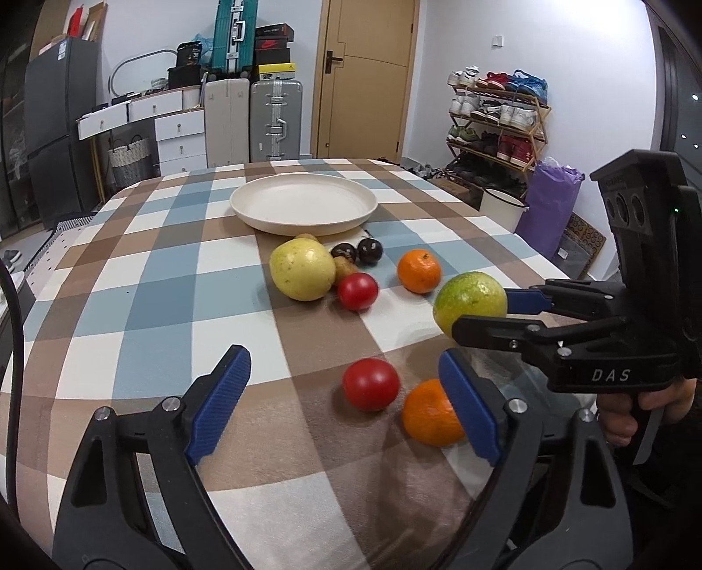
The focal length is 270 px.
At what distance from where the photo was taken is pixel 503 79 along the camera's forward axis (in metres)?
1.35

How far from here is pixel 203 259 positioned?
1.037ft

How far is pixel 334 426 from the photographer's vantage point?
17.0 centimetres

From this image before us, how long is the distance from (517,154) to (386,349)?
193.1 cm

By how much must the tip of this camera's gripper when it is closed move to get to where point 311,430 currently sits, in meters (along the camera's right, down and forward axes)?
(-0.022, 0.074, 0.035)

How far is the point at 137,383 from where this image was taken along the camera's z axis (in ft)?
0.54

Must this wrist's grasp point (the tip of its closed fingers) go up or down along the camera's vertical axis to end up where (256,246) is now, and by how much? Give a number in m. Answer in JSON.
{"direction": "up", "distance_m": 0.074}

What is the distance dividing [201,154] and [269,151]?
57.3 cm

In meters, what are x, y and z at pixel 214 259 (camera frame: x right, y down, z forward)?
(-0.166, -0.020, 0.319)

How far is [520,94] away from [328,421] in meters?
2.08

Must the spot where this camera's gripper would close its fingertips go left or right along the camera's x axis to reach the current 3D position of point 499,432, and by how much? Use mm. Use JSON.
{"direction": "right", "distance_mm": 46}

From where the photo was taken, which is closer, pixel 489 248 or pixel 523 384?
pixel 523 384

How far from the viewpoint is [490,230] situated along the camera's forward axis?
481mm

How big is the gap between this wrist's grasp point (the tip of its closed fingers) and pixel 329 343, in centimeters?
10.6

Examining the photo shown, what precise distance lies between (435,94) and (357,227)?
2.94m

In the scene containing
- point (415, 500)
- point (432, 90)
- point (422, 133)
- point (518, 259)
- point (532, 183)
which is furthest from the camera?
point (422, 133)

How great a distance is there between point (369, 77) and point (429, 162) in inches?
47.45

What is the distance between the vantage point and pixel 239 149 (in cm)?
187.7

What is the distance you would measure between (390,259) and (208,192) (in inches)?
16.44

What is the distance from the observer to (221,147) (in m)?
1.81

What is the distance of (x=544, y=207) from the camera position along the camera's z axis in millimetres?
1327

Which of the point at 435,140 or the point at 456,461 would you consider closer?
the point at 456,461

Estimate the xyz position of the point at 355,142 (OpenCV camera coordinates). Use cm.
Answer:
(13.9, -154.2, 287.9)

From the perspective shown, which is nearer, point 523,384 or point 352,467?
point 352,467

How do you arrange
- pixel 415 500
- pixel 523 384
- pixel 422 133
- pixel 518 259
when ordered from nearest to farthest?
pixel 415 500 < pixel 523 384 < pixel 518 259 < pixel 422 133

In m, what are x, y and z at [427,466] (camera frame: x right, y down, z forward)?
(0.057, 0.132, 0.145)

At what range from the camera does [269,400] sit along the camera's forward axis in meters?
0.18
